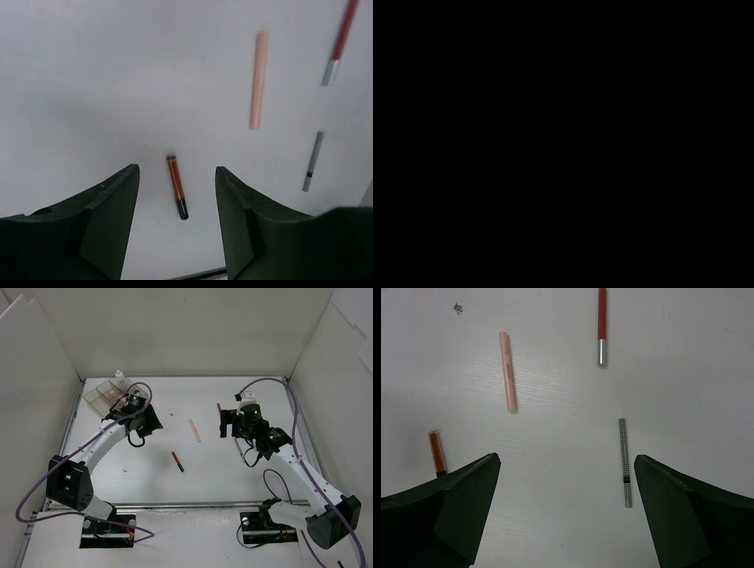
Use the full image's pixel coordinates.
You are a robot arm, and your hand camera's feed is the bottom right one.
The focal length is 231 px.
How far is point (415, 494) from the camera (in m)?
0.081
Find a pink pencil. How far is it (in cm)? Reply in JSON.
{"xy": [508, 371], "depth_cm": 35.8}
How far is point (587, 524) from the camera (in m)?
0.333
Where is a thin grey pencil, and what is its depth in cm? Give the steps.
Pixel: (625, 463)
Edges: (621, 418), (628, 507)
Size in the image = sqrt((628 - 621)^2 + (507 - 418)^2) = 89 px
Physical size: about 12.7 cm
Distance = focal length * physical size / size in the image = 231 * 12.7 / 89 = 33.0 cm
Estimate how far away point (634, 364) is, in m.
0.349
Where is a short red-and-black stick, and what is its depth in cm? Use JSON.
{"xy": [437, 454], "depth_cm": 35.6}
